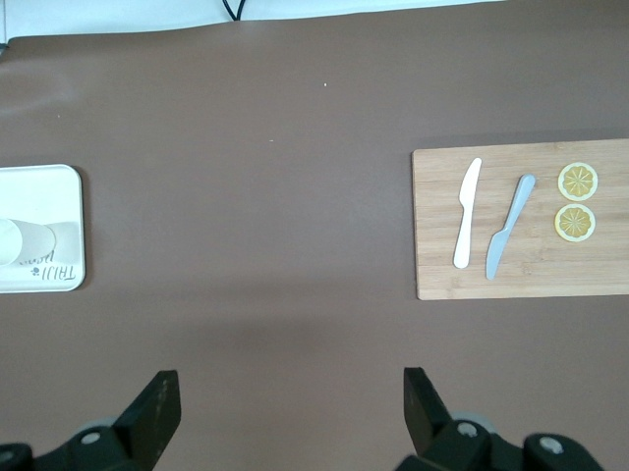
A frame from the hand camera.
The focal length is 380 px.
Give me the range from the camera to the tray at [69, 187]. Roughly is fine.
66 centimetres

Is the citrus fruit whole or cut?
The citrus fruit is cut.

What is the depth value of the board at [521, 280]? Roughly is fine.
59 centimetres

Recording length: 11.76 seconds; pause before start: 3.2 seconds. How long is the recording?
The recording is 11.76 seconds long.

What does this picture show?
A brown surface holds a wooden cutting board with two knives and two lemon slices on the right, and a white tray with a white cup on the left, with black gripper fingers at the bottom.

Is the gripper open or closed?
The gripper is open.

